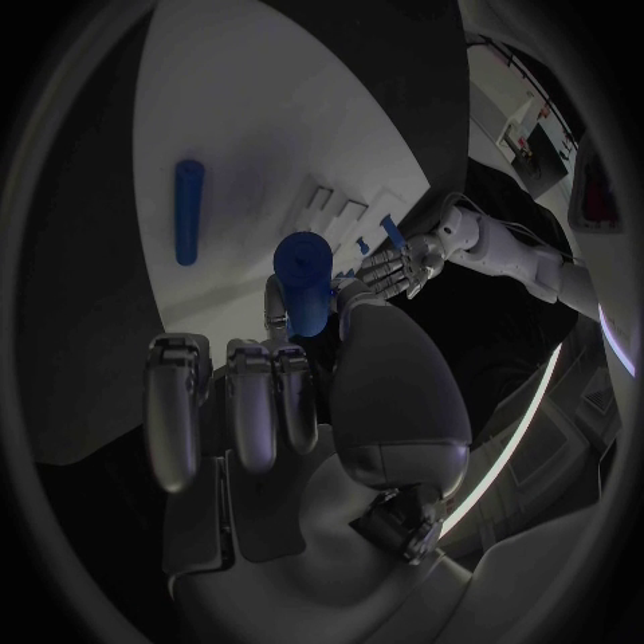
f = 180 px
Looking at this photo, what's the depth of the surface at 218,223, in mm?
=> 100 mm.
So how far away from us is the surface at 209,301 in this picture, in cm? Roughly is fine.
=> 16 cm.
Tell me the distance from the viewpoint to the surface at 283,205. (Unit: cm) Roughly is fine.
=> 13 cm.
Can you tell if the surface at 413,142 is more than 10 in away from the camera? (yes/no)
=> No.
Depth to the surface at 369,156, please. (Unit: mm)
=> 128 mm.
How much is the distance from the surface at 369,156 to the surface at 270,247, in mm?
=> 111 mm.
